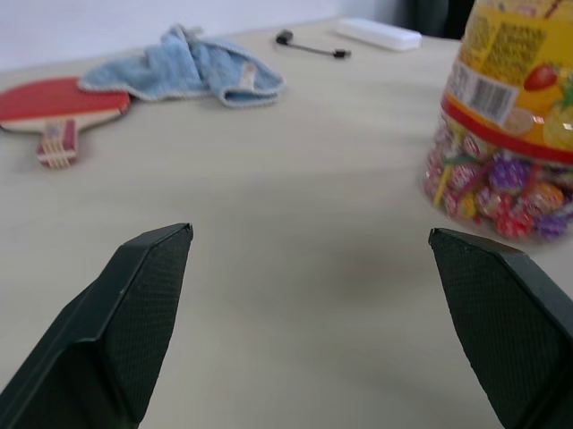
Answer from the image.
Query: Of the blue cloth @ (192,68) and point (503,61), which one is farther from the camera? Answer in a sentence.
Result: In terms of distance to the camera, between point (503,61) and the blue cloth @ (192,68) the larger belongs to the blue cloth @ (192,68).
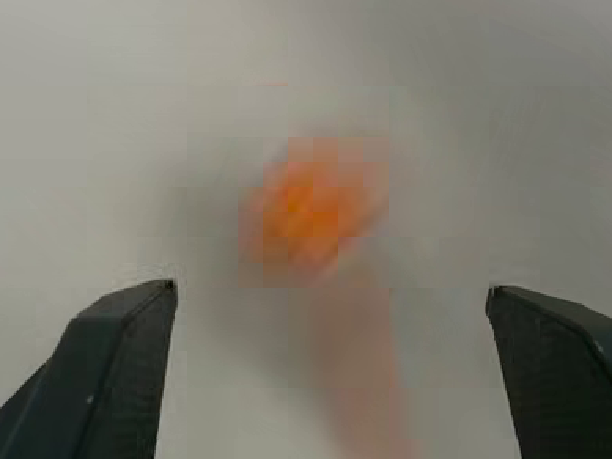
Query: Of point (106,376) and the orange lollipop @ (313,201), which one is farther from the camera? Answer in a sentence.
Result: In terms of distance to the camera, between the orange lollipop @ (313,201) and point (106,376) the larger belongs to the orange lollipop @ (313,201).
